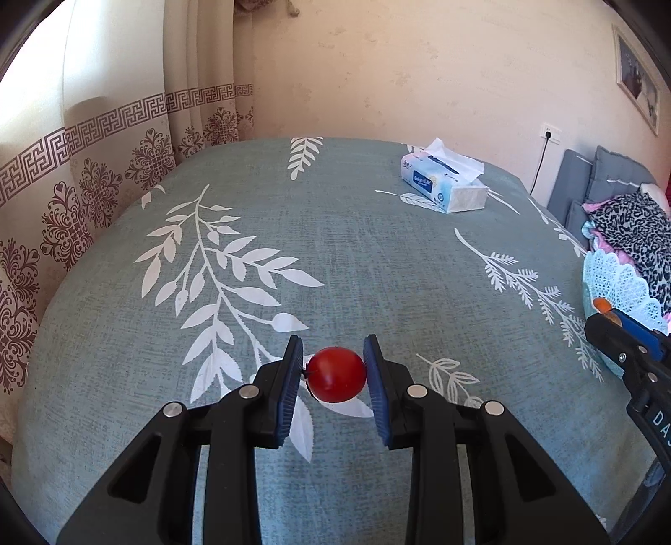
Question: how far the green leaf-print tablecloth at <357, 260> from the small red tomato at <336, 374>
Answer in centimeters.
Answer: ~16.3 cm

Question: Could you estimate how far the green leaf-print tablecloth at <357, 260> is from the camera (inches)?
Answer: ~10.0 in

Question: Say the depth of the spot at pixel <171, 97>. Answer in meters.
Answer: ~0.374 m

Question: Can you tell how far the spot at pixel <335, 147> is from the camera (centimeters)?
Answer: ~45.3 cm

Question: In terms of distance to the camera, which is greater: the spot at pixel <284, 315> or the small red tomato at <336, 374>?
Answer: the spot at pixel <284, 315>

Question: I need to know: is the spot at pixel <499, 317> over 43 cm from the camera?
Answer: no

